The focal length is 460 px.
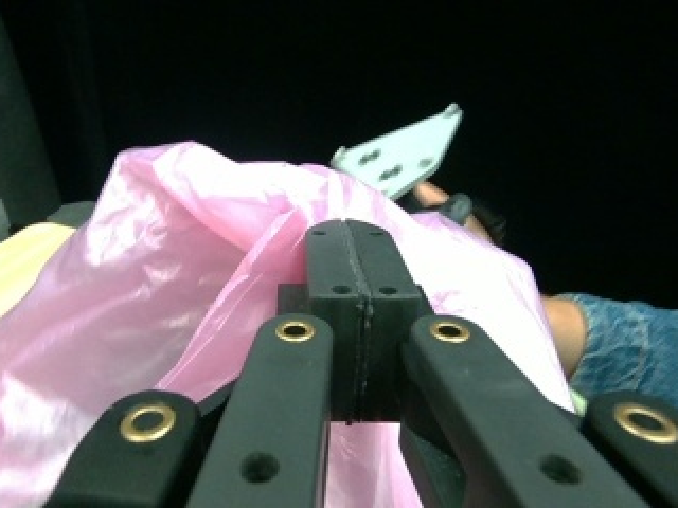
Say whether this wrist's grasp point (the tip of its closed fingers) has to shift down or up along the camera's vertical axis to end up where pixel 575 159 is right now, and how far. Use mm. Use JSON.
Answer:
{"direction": "up", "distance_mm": 184}

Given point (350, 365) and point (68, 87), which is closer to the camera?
point (350, 365)

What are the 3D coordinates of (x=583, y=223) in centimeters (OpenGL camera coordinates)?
(48.4, 6.1, -94.6)

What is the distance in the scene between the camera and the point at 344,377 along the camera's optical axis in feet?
0.284

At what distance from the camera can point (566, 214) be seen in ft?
3.109

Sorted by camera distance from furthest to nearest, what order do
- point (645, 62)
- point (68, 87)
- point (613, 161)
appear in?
1. point (68, 87)
2. point (613, 161)
3. point (645, 62)

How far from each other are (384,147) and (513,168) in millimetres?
739

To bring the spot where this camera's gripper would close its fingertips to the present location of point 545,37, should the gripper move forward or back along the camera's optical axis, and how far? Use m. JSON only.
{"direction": "forward", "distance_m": 0.694}

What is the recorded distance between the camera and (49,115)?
1273 mm

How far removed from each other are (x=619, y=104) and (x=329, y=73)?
53.5 centimetres

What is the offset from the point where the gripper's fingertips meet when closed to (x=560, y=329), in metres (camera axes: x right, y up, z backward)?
(0.143, -0.042, -0.197)

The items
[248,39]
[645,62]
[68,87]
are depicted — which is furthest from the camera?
[68,87]

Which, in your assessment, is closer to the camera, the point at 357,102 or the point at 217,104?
the point at 357,102

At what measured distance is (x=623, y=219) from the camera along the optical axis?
0.918 metres

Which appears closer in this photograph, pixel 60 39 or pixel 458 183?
pixel 458 183

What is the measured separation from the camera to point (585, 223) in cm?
94.5

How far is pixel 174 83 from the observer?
1.088m

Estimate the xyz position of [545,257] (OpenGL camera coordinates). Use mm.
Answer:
(436, -7, -1008)

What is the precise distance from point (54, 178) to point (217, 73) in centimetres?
71.9

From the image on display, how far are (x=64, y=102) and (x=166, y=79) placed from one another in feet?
1.260

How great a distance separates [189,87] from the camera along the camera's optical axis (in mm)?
1081

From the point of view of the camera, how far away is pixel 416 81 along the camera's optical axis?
0.907m

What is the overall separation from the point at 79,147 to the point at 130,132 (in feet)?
0.719

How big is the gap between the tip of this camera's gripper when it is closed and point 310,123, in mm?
965

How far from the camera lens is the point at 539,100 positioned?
2.810 feet

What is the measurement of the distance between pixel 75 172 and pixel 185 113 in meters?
0.507

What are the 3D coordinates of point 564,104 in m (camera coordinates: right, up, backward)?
(0.402, 0.267, -0.849)
